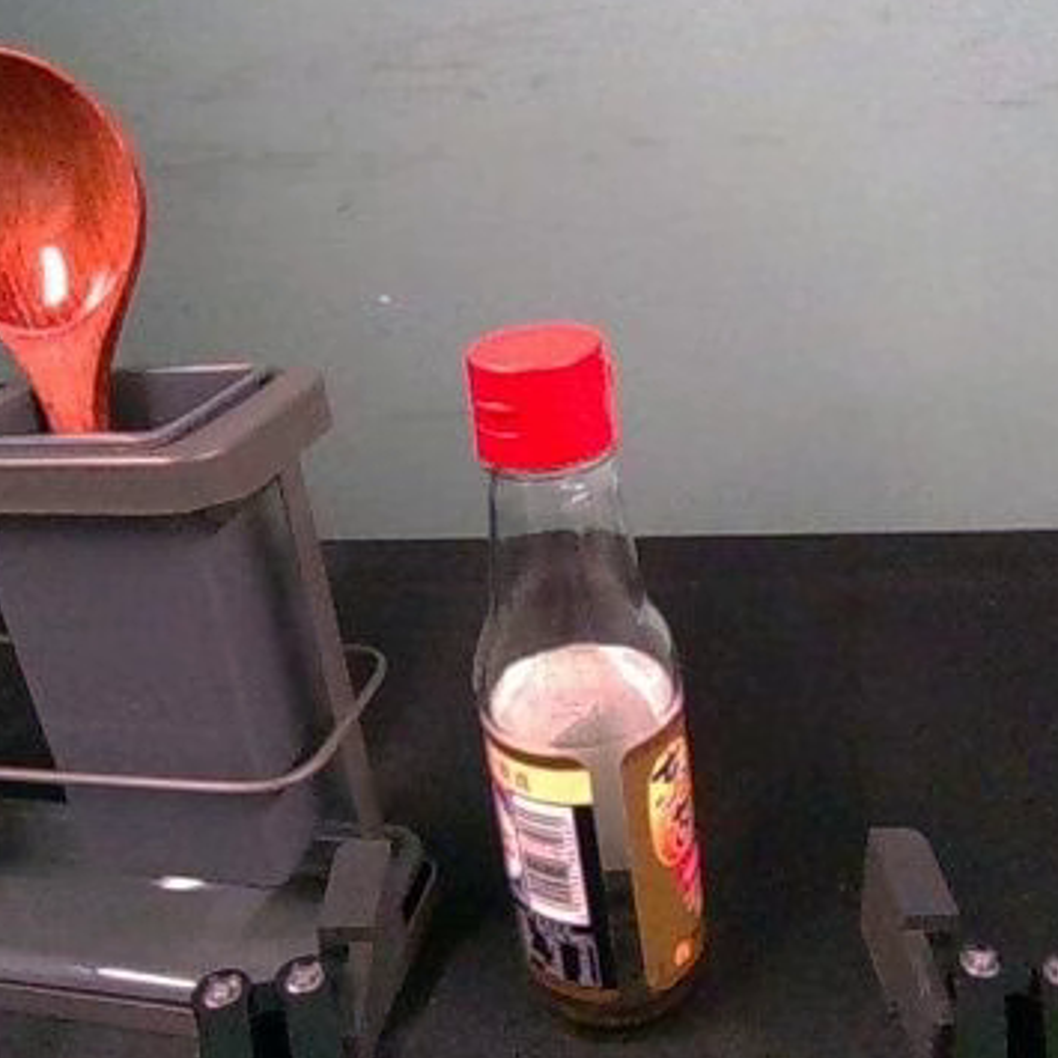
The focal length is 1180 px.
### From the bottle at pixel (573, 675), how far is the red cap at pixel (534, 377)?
6.5 cm

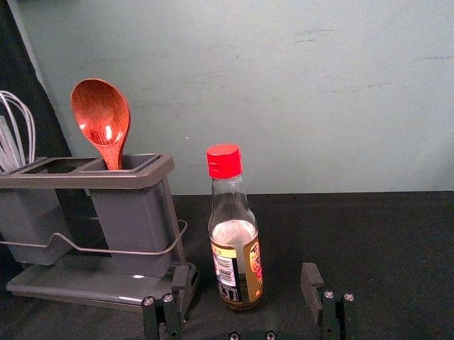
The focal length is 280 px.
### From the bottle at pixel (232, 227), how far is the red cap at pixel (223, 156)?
6.6 cm

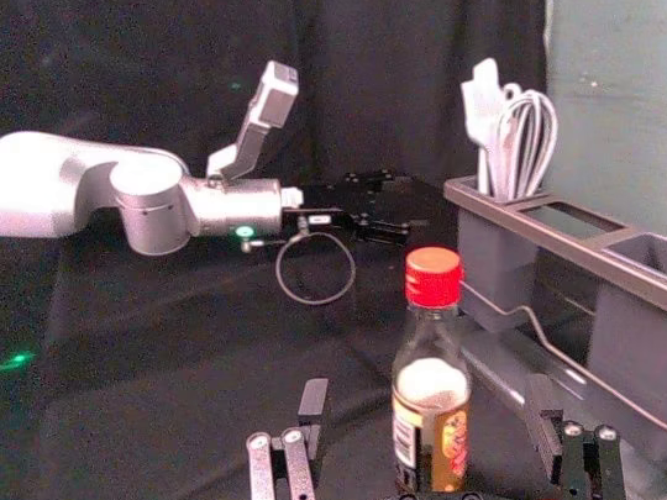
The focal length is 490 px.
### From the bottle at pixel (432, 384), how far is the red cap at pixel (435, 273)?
6.3 cm

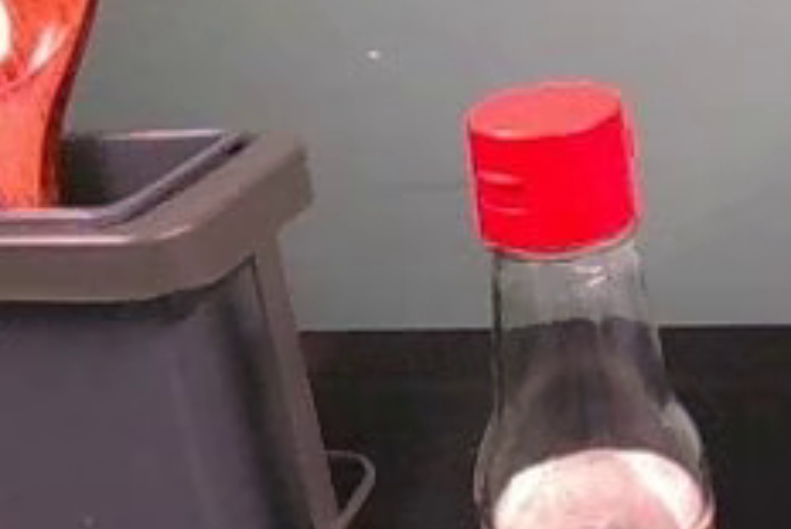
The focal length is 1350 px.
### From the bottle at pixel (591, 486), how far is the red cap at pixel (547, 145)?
6.5 cm

